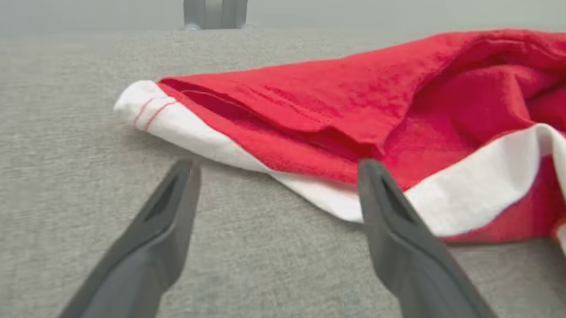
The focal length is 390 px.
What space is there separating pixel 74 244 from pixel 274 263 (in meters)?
0.071

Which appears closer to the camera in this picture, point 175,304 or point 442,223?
point 175,304

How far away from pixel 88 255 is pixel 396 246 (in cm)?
10.7

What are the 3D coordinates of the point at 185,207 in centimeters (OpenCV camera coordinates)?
(-2.3, 1.1, 9.0)

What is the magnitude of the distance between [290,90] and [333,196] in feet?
0.189

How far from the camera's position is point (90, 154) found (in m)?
0.170

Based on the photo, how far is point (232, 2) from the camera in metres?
0.586

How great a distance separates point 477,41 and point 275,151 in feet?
0.379

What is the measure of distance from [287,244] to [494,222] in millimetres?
80

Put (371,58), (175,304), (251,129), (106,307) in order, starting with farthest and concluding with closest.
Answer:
(371,58), (251,129), (175,304), (106,307)

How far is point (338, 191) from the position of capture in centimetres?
16.6

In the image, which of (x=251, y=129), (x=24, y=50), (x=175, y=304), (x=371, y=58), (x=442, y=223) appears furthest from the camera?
(x=24, y=50)

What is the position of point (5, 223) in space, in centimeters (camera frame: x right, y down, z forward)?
(-10.2, 2.4, 13.8)

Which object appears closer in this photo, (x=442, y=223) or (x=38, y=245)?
(x=38, y=245)

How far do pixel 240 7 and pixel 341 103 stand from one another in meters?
0.466

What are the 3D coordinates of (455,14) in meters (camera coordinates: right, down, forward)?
(0.337, -0.283, 0.772)

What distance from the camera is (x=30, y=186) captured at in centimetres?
15.3

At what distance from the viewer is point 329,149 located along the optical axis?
0.177 meters

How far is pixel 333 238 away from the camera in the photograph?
6.12 inches

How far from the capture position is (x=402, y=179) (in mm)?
170

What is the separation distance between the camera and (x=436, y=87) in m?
0.206

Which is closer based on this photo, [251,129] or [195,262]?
[195,262]

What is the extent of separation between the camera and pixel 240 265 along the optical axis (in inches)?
5.52
